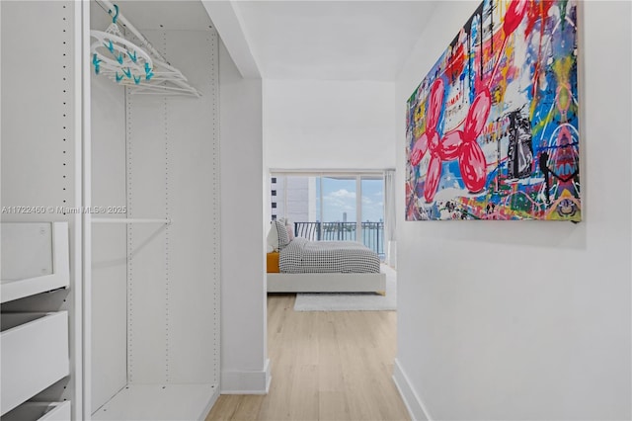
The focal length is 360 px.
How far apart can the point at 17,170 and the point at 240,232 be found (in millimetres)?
1594

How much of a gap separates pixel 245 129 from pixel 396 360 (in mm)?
1901

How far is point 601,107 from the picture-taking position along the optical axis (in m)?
0.73

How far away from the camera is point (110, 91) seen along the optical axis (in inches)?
85.3

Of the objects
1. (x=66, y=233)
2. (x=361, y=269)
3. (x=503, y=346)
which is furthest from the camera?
(x=361, y=269)

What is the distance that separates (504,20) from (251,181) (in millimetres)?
1699

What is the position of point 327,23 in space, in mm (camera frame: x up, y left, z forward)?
(969, -59, 1847)

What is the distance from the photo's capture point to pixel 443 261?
63.6 inches

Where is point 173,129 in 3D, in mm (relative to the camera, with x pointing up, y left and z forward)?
(527, 934, 2334)

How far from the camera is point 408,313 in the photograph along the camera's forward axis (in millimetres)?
2236

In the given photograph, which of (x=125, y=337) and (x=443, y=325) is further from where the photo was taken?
(x=125, y=337)

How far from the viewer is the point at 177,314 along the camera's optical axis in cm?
234

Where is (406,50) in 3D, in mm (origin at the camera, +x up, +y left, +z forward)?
(956, -542, 2139)

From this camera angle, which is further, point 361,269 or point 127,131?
point 361,269

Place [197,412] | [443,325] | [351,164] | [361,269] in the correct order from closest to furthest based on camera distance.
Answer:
[443,325]
[197,412]
[361,269]
[351,164]

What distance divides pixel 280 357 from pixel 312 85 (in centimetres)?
238

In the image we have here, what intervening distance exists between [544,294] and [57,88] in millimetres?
1297

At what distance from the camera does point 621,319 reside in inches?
26.9

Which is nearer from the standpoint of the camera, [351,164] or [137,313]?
[137,313]

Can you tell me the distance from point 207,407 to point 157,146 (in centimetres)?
164

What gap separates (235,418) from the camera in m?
2.08

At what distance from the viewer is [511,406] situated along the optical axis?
1070 millimetres

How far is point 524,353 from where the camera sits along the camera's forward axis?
100 cm
